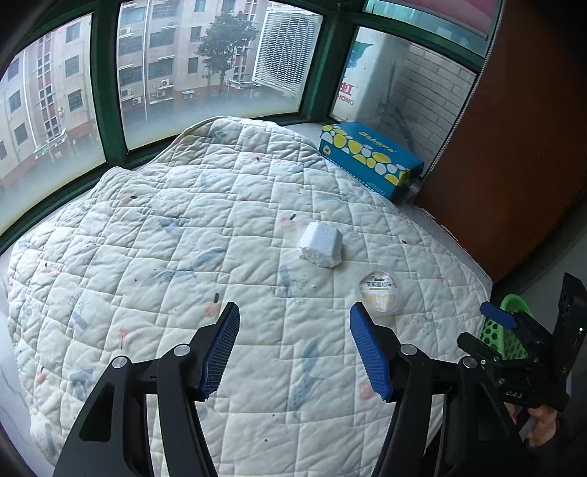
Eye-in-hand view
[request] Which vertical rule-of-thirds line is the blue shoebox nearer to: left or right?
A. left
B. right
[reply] B
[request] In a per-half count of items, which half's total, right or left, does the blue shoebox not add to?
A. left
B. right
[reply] A
